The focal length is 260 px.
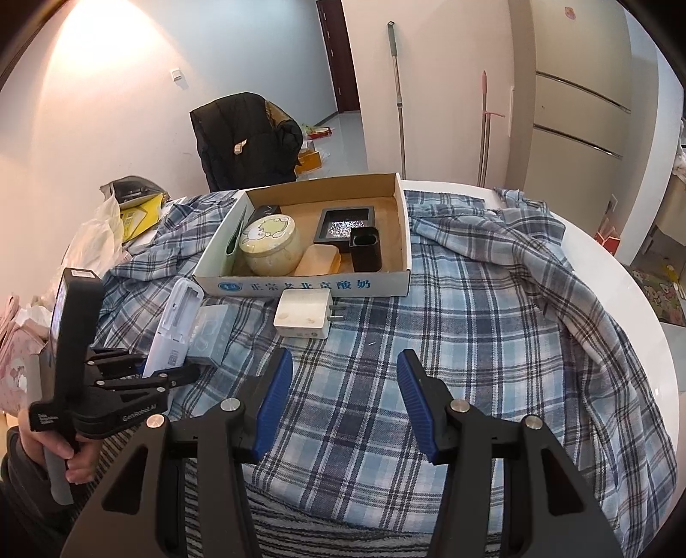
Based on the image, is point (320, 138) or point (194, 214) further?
point (320, 138)

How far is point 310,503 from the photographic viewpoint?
144mm

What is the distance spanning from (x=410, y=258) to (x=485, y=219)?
0.455 ft

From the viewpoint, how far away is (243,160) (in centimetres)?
131.5

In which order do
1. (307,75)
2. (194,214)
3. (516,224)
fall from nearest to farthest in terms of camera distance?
(516,224), (194,214), (307,75)

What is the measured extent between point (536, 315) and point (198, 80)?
2.438 meters

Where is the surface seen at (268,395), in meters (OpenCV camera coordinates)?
(-0.025, 0.037, 0.082)

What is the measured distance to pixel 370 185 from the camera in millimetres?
353

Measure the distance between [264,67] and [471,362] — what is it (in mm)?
3127

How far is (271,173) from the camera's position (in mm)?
1407

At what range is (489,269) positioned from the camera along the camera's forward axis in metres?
0.262

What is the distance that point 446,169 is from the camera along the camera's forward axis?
1.470 metres

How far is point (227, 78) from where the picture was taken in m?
1.642

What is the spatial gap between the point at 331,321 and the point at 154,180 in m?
1.884

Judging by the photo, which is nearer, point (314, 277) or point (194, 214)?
point (314, 277)

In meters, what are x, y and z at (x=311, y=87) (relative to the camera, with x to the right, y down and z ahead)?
(-0.418, -2.741, 2.869)

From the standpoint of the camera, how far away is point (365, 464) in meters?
0.162

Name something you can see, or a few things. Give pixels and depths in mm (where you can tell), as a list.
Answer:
- charger (305,313): 237 mm
- plaid cloth (472,344): 211 mm
- round white table (622,275)
- black jacket (245,137): 1242 mm
- striped cloth (343,532)
